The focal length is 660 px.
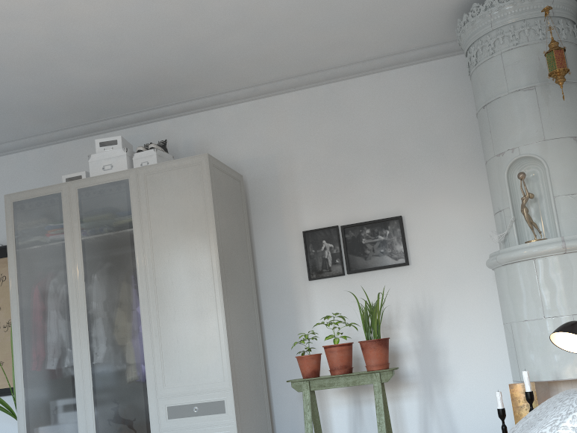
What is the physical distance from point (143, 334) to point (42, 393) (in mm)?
3114

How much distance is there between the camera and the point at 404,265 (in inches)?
169

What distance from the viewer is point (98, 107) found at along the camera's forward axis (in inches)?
189

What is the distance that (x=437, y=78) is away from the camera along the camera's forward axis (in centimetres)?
447

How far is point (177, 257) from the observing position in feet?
13.0

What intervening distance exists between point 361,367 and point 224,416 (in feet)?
3.37

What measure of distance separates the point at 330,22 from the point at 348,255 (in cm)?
149

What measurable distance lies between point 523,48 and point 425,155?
3.30 feet

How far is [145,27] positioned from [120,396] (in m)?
3.99

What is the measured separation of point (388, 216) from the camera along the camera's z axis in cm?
440

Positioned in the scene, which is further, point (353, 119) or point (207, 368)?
point (353, 119)

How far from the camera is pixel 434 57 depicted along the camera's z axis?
14.7 feet

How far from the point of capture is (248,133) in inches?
188

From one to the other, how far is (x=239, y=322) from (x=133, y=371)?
2.61 meters

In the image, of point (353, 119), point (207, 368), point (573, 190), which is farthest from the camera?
point (353, 119)

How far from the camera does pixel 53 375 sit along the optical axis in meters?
6.77

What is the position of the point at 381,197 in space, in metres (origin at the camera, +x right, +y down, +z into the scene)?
(0.62, -0.13, 4.44)

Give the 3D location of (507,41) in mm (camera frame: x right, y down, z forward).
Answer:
(1204, -962, 3662)

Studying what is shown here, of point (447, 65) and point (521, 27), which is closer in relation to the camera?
point (521, 27)

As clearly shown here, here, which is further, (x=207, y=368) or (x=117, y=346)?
(x=117, y=346)

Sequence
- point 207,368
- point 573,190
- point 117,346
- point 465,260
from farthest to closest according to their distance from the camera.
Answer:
point 117,346 → point 465,260 → point 207,368 → point 573,190

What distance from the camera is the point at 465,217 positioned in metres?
4.26

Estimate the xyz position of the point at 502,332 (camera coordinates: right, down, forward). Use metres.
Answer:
(1.34, 0.73, 4.08)
